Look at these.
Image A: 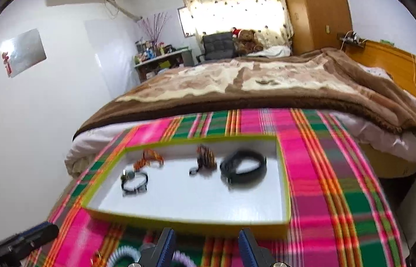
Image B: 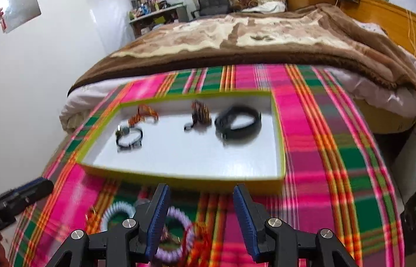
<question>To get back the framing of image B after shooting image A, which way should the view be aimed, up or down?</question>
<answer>down</answer>
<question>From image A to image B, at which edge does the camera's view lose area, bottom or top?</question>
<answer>top</answer>
